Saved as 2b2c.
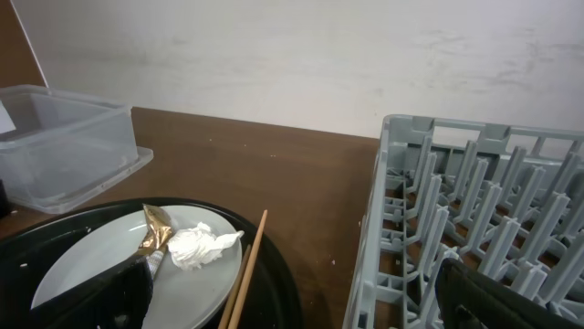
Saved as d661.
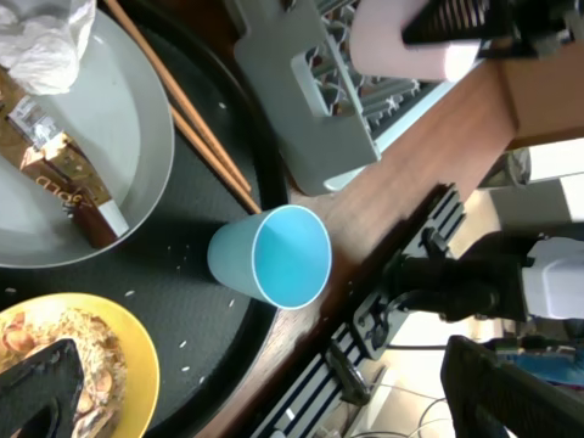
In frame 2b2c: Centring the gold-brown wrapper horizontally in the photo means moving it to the right.
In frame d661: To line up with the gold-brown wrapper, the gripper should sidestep left.
